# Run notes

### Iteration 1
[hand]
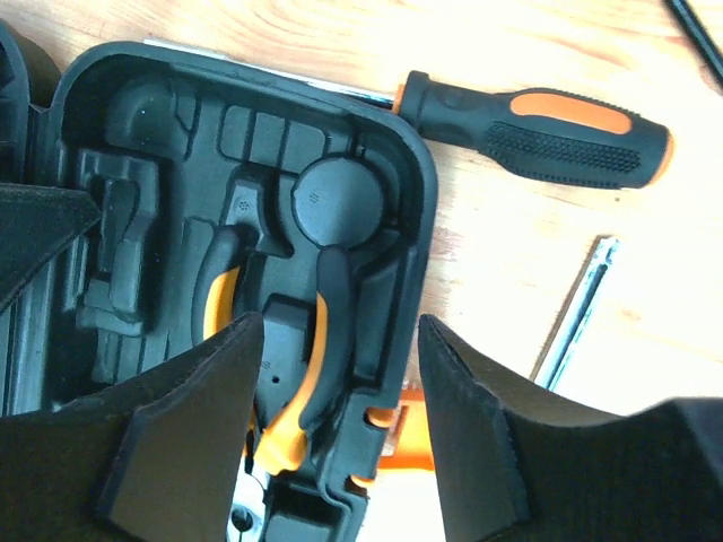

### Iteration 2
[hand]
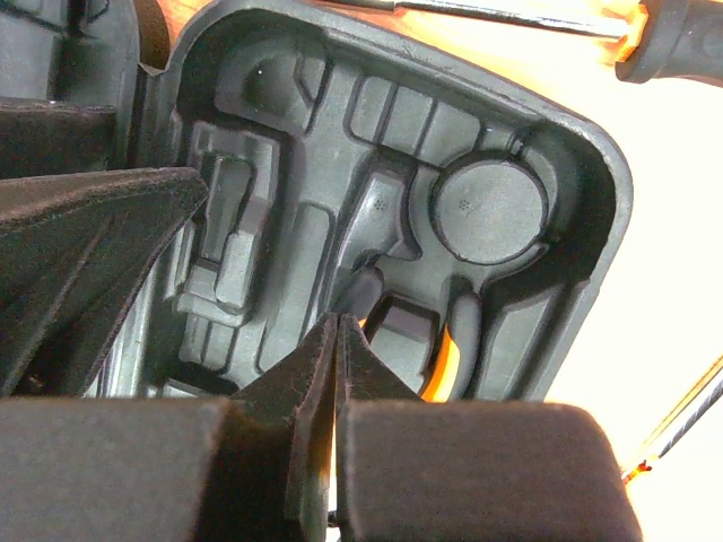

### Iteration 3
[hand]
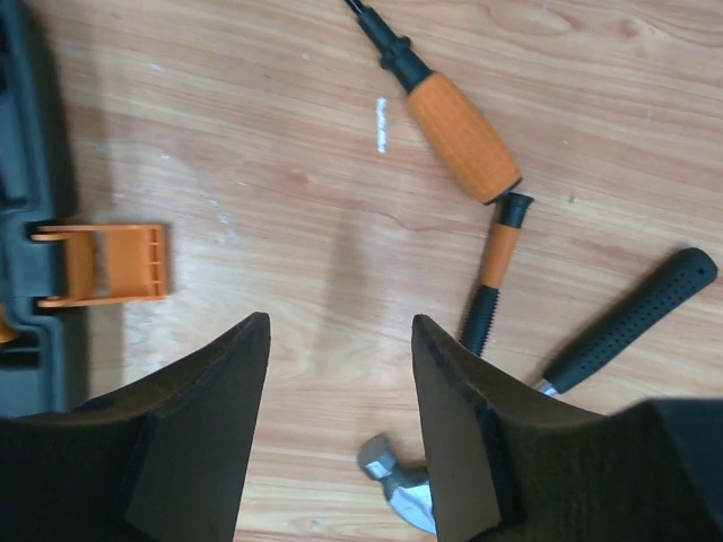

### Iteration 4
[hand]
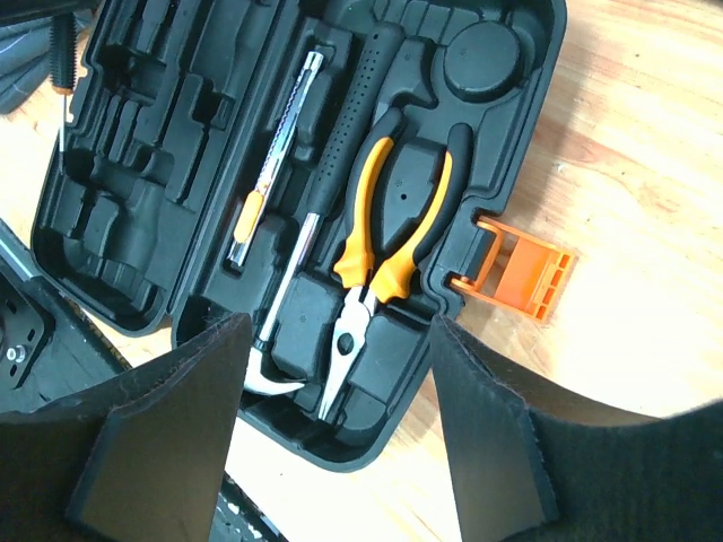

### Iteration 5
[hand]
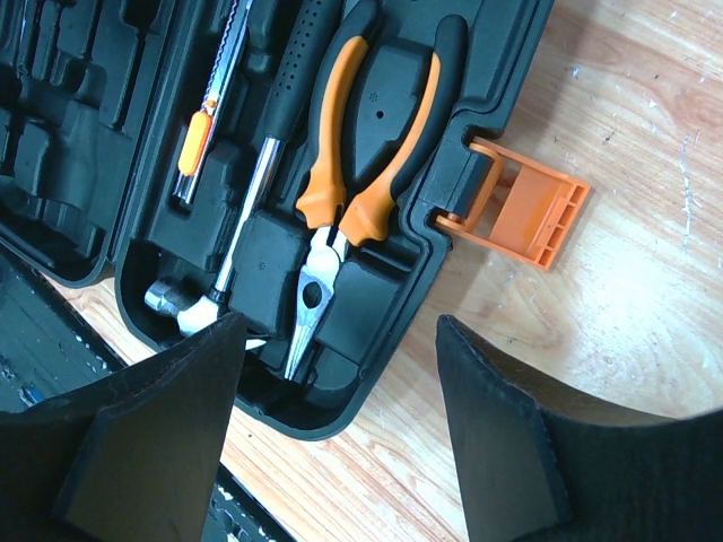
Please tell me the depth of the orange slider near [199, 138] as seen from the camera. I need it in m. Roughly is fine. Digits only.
0.20
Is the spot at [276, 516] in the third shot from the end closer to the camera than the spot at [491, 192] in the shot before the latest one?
no
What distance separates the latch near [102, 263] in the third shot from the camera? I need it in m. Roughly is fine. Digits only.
0.21
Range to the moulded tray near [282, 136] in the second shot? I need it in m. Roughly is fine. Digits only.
0.15
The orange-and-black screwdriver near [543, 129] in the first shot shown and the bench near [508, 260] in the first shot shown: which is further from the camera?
bench
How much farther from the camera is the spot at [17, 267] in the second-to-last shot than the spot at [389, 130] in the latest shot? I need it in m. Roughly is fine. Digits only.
0.20
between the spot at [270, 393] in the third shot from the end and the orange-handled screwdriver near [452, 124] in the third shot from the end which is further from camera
spot at [270, 393] in the third shot from the end
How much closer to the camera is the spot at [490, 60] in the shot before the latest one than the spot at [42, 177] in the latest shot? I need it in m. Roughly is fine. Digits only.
0.04
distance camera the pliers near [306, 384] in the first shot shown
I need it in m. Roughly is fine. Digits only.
0.16
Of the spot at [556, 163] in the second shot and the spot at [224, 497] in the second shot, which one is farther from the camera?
spot at [556, 163] in the second shot
